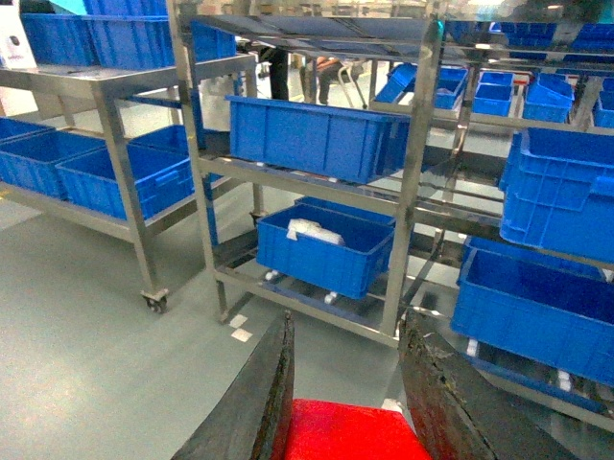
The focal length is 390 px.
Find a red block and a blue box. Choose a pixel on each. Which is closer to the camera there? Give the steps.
Red block: at (327, 430), depth ≈ 8.1 cm
Blue box: at (355, 146), depth ≈ 95.9 cm
Comparison: 8.1 < 95.9
Closer to the camera: red block
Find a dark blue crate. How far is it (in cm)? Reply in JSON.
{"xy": [346, 268], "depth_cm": 121.7}
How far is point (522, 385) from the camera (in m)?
0.97
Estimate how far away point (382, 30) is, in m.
0.89
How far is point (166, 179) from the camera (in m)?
1.46
